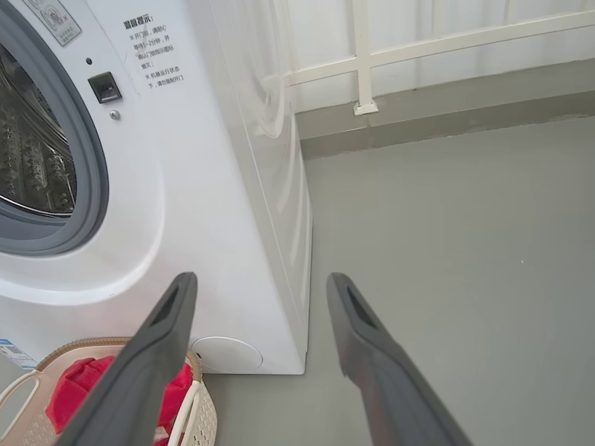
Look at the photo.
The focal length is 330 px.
distance camera to the surface at x=452, y=379 = 19 in
the surface at x=539, y=247 z-depth = 26 in
closer one (the surface at x=545, y=375, the surface at x=349, y=206) = The surface at x=545, y=375
the surface at x=585, y=181 range from camera = 31 in
camera-to-surface at x=340, y=204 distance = 35 in
